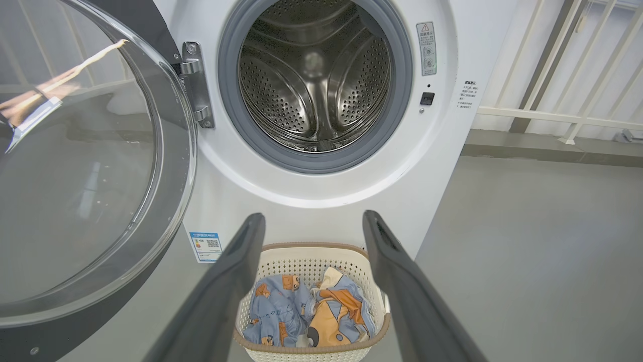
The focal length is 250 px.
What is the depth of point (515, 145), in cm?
129.4
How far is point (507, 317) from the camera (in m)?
0.552
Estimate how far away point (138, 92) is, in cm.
26.3
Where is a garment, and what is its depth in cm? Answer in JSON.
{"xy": [282, 302], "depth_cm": 49.8}
